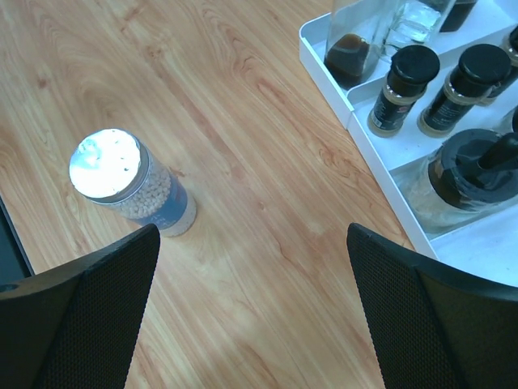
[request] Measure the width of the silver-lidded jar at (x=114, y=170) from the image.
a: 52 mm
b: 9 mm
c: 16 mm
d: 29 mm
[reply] a
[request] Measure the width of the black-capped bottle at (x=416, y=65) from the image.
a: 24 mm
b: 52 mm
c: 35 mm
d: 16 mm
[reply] c
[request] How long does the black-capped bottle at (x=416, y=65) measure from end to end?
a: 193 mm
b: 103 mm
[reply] b
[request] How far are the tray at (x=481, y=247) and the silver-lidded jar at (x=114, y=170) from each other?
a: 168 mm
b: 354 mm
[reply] b
